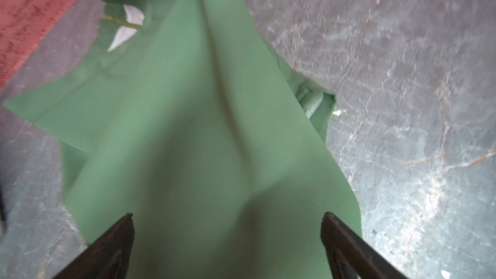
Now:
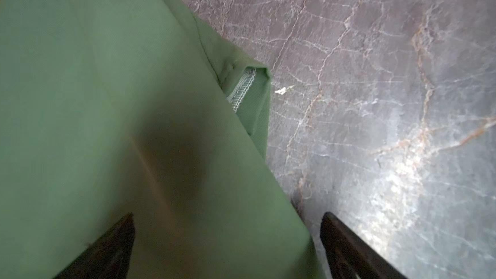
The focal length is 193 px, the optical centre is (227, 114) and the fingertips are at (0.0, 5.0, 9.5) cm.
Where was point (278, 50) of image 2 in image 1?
[336, 84]
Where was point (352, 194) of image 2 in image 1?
[388, 190]
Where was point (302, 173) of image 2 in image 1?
[350, 172]
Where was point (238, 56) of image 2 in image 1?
[313, 85]
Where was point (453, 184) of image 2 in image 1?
[464, 192]
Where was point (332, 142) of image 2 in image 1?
[375, 153]
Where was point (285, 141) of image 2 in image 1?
[339, 148]
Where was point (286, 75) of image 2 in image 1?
[341, 102]
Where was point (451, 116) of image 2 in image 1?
[463, 146]
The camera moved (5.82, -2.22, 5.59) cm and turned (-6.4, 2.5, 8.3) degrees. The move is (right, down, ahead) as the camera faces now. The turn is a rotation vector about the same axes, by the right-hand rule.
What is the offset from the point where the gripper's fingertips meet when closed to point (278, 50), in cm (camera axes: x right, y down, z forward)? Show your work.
Same point in image 1: (336, 84)
Lens distortion: small
Without the rotation = (336, 84) rotated by (6.4, -2.5, -8.3) degrees = (321, 47)
Parallax in x = 321 - 278 = 43 px
Pixels from centre = 321 - 227 = 94 px
Depth = (focal length × move right - pixels from centre × move ahead) / parallax = (193 × 5.82 - 94 × 5.59) / 43 = (1123.26 - 525.46) / 43 = 597.8 / 43 = 13.9 cm
Right of the camera ≈ 3.7 cm
Down from the camera ≈ -4.3 cm
From the fingertips = (right, down, depth) - fingertips = (3.7, -4.3, 13.9) - (0.0, 5.0, 9.5) = (3.7, -9.3, 4.4) cm
Between the fingers? no
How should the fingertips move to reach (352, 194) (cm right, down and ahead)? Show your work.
Same point in image 1: (388, 190)
Lens distortion: small
Without the rotation = (388, 190) rotated by (6.4, -2.5, -8.3) degrees = (377, 142)
Parallax in y = 142 - 194 = -52 px
Pixels from centre = 142 - 114 = 28 px
Depth = (focal length × move down - pixels from centre × move ahead) / parallax = (193 × (-2.22) - 28 × 5.59) / (-52) = (-428.46 - 156.52) / (-52) = -584.98 / (-52) = 11.2 cm
Right of the camera ≈ 7.2 cm
Down from the camera ≈ 4.3 cm
From the fingertips = (right, down, depth) - fingertips = (7.2, 4.3, 11.2) - (0.0, 5.0, 9.5) = (7.2, -0.7, 1.7) cm
Between the fingers? no
